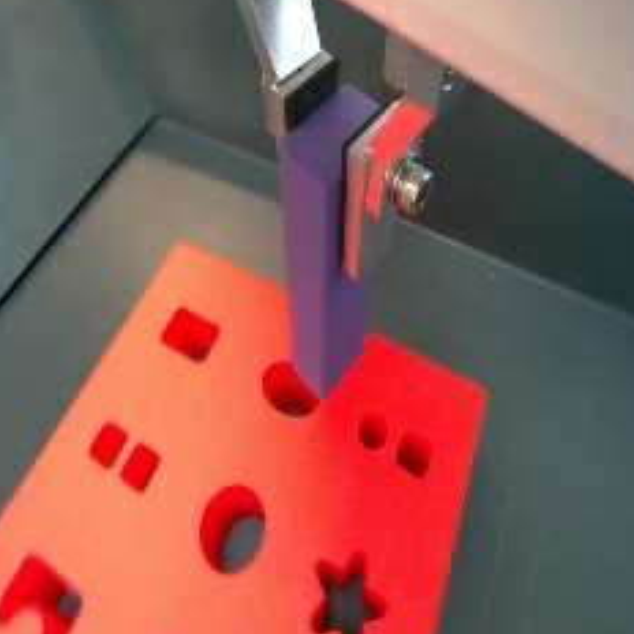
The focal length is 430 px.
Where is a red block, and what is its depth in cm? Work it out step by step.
Position in the image: (198, 419)
Endpoints: (46, 445), (455, 532)
Span in pixels = √((455 - 46)² + (532 - 445)²) = 418 px
Physical span ≈ 23.8 cm
Distance from the camera = focal length × physical span / span in pixels = 430 × 23.8 / 418 = 24.5 cm
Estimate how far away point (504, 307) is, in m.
0.339
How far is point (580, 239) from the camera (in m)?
0.315
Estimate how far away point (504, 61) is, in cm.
6.8
